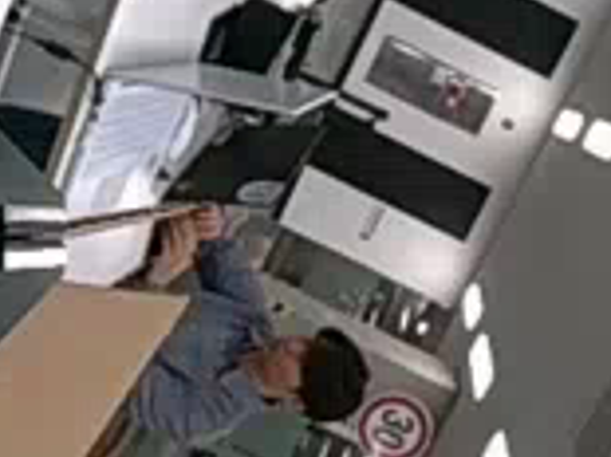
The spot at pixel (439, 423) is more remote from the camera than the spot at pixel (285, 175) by 671 cm.
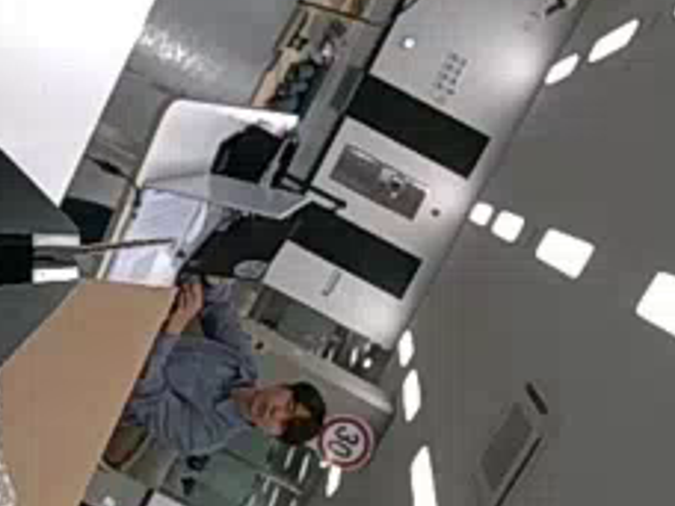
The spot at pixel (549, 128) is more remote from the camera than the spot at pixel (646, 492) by 539 cm.
